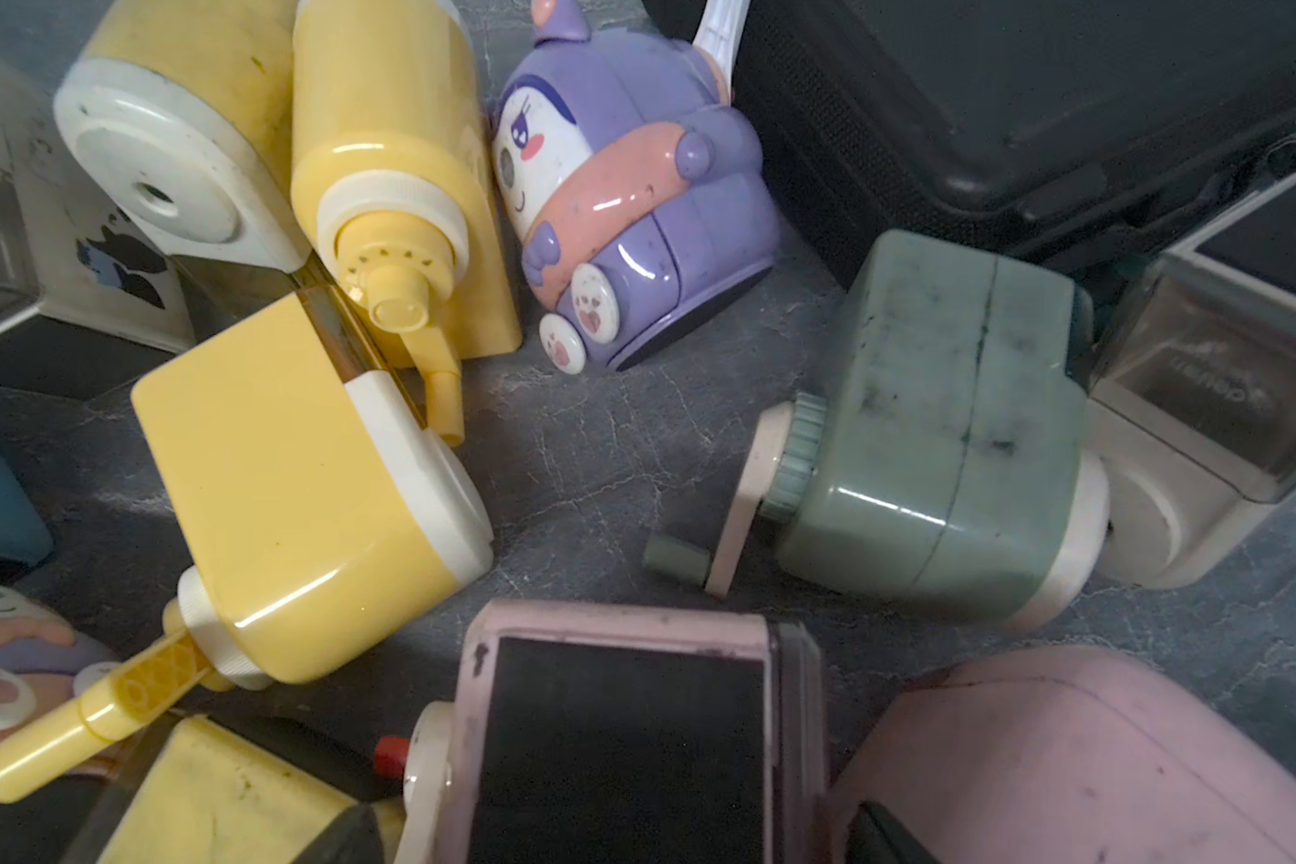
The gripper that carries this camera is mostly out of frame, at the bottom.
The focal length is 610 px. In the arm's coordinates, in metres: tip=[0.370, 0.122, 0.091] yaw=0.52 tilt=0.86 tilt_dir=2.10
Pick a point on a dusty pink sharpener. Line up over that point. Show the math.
Dusty pink sharpener: at (616, 806)
Going straight down, the gripper lands at: (623, 859)
Error right in the image ≈ -0.001 m
Error up in the image ≈ 0.008 m
Image right, in the arm's axes = (cos(yaw), sin(yaw)) = (cos(0.52), sin(0.52)) = (0.868, 0.497)
Image up, in the arm's axes = (-sin(yaw), cos(yaw)) = (-0.497, 0.868)
Move = error right · image right + error up · image up = -0.001 · (0.868, 0.497) + 0.008 · (-0.497, 0.868) = (-0.005, 0.006) m
Target = tip + move = (0.370, 0.122) + (-0.005, 0.006) = (0.365, 0.128) m
Length of the move = √((-0.005)² + 0.006²) = 0.008 m
Already lined up (within 0.02 m)? 0.008 < 0.02, so yes
